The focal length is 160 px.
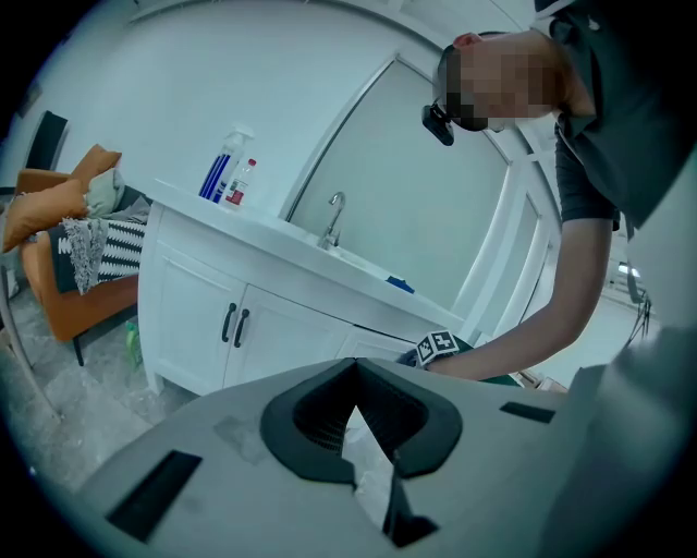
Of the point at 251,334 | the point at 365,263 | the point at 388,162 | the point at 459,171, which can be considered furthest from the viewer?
the point at 459,171

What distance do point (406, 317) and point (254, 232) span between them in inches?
17.74

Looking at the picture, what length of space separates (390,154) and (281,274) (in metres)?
1.077

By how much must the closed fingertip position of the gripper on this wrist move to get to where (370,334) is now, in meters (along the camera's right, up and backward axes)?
(0.049, -0.110, -0.343)

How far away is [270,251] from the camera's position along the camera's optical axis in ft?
1.024

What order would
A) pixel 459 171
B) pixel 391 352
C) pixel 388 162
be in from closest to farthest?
pixel 391 352 < pixel 388 162 < pixel 459 171

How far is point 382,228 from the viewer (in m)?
1.050

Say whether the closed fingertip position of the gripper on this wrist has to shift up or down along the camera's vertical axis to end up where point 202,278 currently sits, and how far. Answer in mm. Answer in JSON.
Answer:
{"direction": "up", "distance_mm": 50}

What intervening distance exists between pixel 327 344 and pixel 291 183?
0.739 meters

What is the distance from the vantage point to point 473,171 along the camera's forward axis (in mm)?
1074

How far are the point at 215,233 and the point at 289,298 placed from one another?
0.230 metres

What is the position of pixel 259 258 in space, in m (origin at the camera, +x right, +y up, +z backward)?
(-0.205, 0.041, -0.342)

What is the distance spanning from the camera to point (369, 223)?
1.025 metres

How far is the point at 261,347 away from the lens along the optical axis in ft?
1.292

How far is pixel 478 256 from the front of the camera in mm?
1284

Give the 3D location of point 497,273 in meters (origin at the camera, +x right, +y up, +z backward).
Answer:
(1.291, 0.035, -1.170)

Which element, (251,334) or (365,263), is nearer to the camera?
(251,334)

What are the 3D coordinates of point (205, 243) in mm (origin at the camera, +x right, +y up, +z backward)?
(-335, 77, -303)

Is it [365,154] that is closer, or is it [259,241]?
[259,241]

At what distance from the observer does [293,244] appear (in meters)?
0.320

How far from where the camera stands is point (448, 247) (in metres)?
1.194

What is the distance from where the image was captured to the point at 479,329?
5.036 ft

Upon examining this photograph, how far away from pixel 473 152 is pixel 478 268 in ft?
3.432

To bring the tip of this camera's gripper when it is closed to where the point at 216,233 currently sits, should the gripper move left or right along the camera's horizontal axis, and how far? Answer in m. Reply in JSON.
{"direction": "left", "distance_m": 0.311}

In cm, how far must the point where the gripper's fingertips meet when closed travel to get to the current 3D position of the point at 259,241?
29.8

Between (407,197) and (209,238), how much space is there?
1.114 meters

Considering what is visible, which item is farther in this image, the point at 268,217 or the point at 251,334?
the point at 268,217
